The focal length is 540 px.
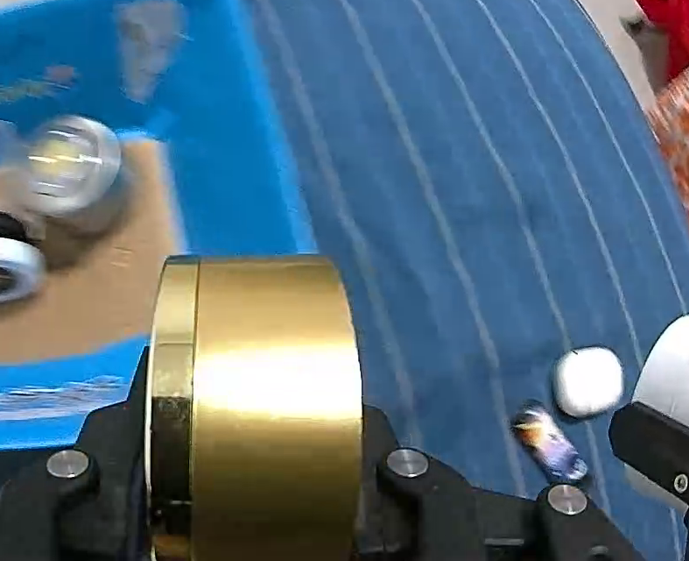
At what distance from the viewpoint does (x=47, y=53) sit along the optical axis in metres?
0.280

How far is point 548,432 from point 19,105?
1.406 ft

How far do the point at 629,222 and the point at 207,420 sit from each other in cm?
44.0

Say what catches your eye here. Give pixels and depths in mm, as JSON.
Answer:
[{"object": "milk carton box", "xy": [16, 237], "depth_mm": 276}]

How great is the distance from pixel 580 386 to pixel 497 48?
29.4 centimetres

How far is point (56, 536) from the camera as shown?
0.061 meters

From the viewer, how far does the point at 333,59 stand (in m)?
0.406

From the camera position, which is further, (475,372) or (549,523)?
(475,372)

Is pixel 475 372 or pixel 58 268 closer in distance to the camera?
pixel 58 268

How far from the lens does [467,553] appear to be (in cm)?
6.7

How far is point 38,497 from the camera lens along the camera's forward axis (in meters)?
0.065

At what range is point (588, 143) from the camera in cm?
43.4

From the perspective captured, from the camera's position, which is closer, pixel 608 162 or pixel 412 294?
pixel 412 294

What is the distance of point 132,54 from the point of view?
0.996 feet

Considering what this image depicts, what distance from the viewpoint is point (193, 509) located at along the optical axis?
0.076m

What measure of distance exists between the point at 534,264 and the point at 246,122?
239mm

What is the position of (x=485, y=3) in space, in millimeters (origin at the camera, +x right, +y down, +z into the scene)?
(148, -257, 459)

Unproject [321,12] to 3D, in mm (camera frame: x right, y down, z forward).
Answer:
(-12, -225, 418)
